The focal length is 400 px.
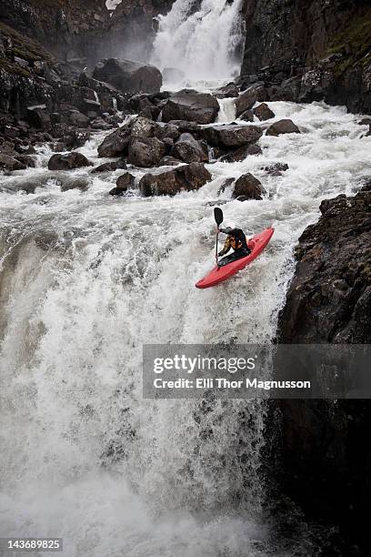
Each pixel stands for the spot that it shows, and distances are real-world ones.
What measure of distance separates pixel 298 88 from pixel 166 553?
23.2 meters

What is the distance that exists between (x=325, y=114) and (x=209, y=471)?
18.6 meters

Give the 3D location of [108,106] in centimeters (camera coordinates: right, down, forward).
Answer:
(-539, -1208, 2783)

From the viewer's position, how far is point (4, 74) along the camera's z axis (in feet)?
81.5

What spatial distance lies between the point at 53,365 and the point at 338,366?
5.07 m

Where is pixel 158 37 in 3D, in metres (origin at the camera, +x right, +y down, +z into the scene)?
(-3.14, -28.12, 46.41)

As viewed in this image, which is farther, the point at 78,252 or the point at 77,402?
the point at 78,252

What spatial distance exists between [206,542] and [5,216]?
355 inches

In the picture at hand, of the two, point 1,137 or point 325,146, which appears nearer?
point 325,146

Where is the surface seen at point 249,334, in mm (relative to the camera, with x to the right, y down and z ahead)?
(1058, 923, 6551)

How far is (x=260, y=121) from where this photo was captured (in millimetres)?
19703

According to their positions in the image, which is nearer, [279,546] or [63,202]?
[279,546]

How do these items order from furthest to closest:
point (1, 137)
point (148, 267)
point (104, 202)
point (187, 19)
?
point (187, 19) → point (1, 137) → point (104, 202) → point (148, 267)

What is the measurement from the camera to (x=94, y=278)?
8.09m

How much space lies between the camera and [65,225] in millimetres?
9977

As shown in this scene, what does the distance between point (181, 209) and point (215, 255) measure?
3331mm

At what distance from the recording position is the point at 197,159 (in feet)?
48.4

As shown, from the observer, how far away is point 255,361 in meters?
6.41

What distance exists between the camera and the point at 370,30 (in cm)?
2139

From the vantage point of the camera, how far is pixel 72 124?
76.9 ft

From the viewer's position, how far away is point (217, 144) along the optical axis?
15734 millimetres

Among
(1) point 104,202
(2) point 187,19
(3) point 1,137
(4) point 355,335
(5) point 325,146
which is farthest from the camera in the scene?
(2) point 187,19

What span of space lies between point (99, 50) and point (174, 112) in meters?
37.7
